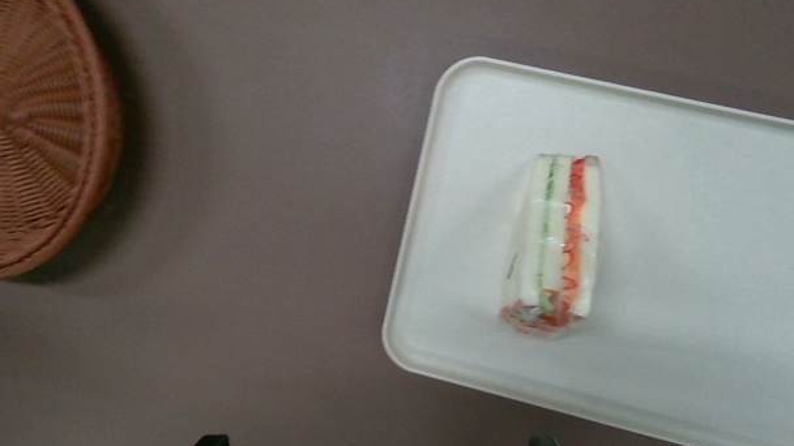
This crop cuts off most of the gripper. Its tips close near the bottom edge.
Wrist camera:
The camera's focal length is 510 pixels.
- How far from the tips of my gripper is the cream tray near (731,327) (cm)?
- Distance is 35.5 cm.
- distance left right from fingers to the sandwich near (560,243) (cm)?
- Roughly 10.7 cm to the right.
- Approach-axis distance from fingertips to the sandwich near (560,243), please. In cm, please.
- Around 18.8 cm forward.
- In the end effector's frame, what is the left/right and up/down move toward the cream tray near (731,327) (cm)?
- Move 26.3 cm to the right and 2.6 cm down.
